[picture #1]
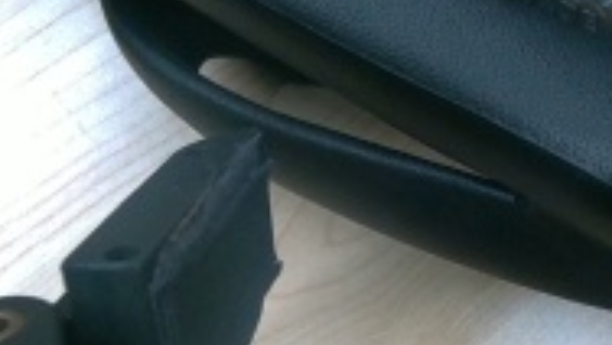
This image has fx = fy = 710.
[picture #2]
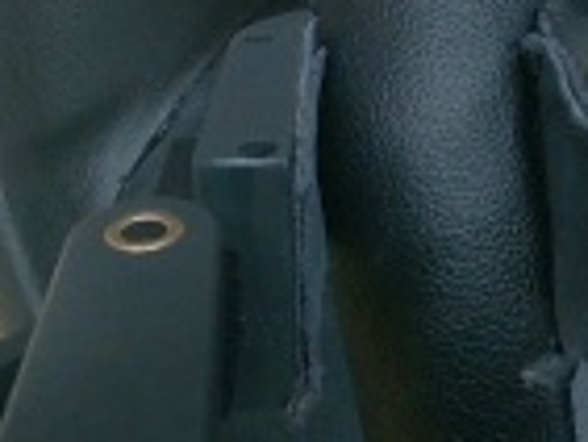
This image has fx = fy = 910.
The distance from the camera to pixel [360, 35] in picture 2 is 10.2 cm.
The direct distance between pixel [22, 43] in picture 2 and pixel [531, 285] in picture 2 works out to 8.2 cm.
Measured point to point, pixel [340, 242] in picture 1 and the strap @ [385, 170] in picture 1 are 5.6 cm apart.
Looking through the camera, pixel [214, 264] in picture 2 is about 7.3 cm away.
